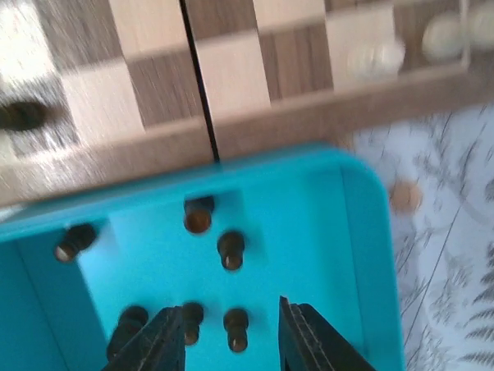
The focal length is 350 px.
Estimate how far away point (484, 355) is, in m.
0.23
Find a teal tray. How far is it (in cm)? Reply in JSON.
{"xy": [37, 308], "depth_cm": 20.0}
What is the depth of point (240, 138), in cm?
16.2
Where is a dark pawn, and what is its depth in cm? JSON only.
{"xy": [18, 116], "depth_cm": 14.2}
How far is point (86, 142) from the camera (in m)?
0.16
